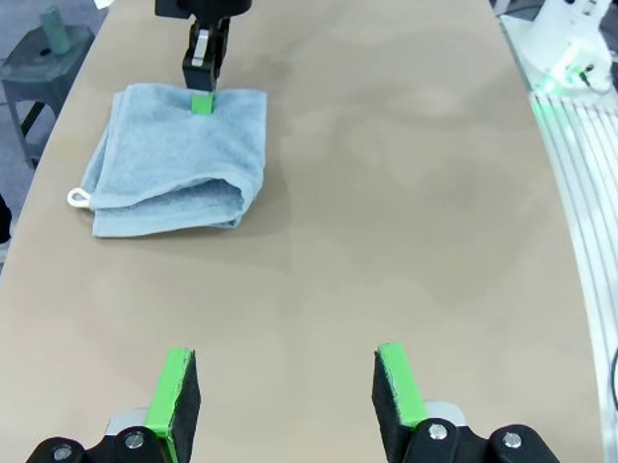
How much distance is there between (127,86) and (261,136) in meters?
0.191

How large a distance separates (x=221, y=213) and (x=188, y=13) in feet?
0.631

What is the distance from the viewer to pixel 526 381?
0.403m

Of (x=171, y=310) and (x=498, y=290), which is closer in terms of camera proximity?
(x=171, y=310)

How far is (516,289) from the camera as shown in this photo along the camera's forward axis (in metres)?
0.451

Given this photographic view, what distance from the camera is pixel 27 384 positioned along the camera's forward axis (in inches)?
14.13

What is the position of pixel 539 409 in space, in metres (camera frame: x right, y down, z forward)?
(0.216, 0.163, 0.391)

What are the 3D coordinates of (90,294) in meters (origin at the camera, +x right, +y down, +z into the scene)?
(-0.200, 0.057, 0.408)

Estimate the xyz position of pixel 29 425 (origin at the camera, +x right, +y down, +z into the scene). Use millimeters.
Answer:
(-239, 167, 341)

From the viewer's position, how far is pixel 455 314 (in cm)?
43.2

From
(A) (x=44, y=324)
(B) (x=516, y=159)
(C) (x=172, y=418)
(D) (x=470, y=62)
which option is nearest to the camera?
(C) (x=172, y=418)

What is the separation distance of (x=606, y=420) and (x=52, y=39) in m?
1.555

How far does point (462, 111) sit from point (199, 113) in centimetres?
31.8

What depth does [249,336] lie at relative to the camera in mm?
404

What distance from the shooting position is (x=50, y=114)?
1576 mm

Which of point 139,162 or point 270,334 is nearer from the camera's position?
point 270,334

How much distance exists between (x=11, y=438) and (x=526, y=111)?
69.0 cm

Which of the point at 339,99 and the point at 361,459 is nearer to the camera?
the point at 361,459

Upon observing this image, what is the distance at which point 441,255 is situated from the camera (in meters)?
0.461

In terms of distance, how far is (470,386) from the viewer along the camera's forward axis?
15.65 inches

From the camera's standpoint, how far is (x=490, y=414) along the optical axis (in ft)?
1.266

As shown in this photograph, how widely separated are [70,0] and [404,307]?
2397 mm

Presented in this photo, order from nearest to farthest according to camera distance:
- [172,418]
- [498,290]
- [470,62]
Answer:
[172,418] < [498,290] < [470,62]
